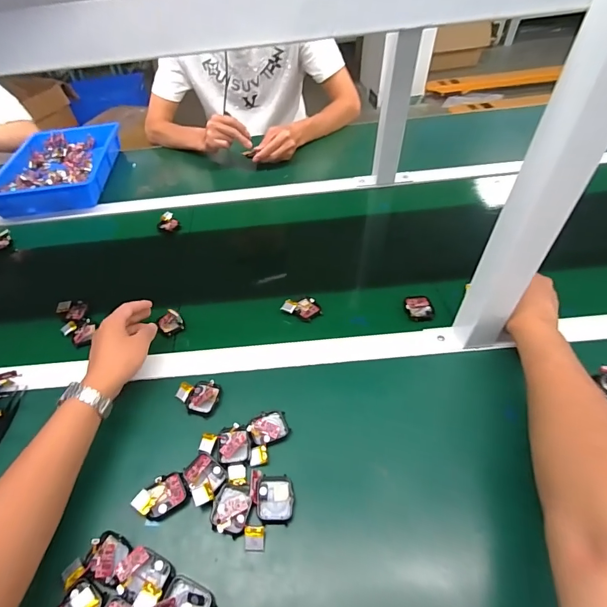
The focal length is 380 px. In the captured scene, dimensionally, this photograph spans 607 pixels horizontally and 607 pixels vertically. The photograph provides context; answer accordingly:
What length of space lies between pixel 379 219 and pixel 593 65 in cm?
59.2

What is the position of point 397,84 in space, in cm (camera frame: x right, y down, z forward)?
(15.5, -38.1, 68.8)

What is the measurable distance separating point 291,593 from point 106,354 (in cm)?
31.4

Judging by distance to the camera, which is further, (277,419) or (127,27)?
(277,419)

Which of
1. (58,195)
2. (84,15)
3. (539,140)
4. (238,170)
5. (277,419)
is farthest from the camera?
(238,170)

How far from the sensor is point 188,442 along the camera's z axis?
1.436ft

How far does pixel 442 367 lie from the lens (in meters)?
0.49

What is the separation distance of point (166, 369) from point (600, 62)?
0.52 meters

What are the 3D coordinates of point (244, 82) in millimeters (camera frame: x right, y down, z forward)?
(-165, -581, 989)

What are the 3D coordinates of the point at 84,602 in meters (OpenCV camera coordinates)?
(-0.203, 0.274, 0.324)

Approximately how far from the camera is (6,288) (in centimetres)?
114.8

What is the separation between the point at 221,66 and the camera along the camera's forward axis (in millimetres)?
975

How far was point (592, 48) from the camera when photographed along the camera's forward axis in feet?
1.01

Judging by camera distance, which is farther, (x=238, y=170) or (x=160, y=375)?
(x=238, y=170)

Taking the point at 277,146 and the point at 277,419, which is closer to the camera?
the point at 277,419

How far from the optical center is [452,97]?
250.9 cm

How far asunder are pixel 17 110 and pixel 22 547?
46.70 inches

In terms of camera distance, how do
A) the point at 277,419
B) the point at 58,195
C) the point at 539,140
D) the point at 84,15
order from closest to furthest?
the point at 84,15 < the point at 539,140 < the point at 277,419 < the point at 58,195

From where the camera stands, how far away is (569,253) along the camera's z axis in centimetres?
132.5

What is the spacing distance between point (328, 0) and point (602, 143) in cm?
25.2

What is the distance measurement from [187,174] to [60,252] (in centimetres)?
57.0

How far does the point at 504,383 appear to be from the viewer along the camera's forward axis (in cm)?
47.3

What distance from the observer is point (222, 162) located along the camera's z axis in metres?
1.06
